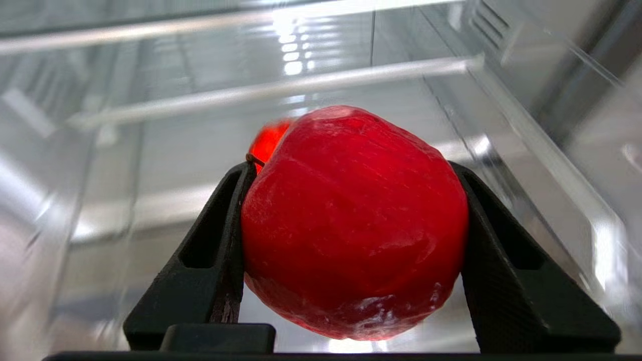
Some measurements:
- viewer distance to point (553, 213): 12.1 in
